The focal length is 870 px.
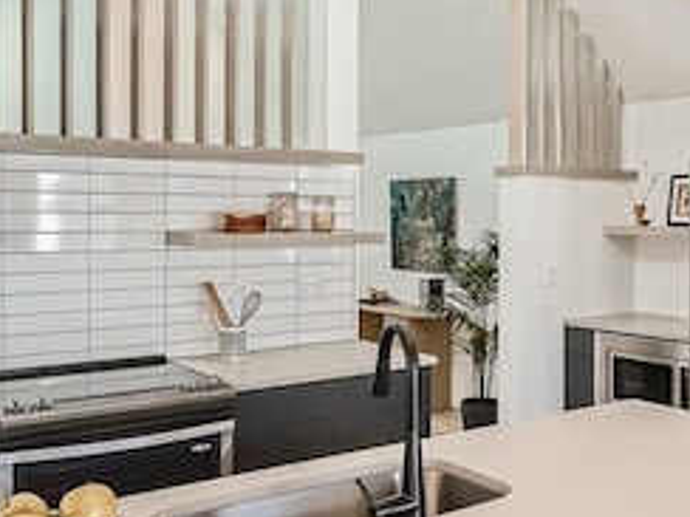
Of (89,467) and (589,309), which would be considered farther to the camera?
(589,309)

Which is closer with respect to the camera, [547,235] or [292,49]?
[292,49]

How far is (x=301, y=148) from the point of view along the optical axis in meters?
3.94

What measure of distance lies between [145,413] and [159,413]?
0.16 feet

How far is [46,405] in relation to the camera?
2875mm

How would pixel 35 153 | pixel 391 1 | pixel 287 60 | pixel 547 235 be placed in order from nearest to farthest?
pixel 35 153 < pixel 287 60 < pixel 547 235 < pixel 391 1

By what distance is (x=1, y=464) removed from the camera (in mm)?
2729

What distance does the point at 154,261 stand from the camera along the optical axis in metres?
3.67

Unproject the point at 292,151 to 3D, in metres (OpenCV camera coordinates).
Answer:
(-0.21, -0.46, 3.76)

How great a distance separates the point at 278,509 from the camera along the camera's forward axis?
196cm

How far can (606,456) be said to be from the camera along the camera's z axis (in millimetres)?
2120

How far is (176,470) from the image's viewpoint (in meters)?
3.02

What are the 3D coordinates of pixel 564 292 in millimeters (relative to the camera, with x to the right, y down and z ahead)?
(1295, 195, 5024)

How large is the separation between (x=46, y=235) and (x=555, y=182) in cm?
281

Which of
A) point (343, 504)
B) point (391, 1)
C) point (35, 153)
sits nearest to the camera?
point (343, 504)

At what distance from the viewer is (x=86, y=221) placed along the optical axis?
3.51 meters

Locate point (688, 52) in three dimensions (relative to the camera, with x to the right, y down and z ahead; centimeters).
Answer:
(188, -113, 454)

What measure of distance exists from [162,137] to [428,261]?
3545 mm

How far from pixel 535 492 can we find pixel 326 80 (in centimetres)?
249

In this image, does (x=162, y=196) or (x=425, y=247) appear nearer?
(x=162, y=196)

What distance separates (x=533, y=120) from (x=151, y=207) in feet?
7.64

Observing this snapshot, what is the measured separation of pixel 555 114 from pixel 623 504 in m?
3.54

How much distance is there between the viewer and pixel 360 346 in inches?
157
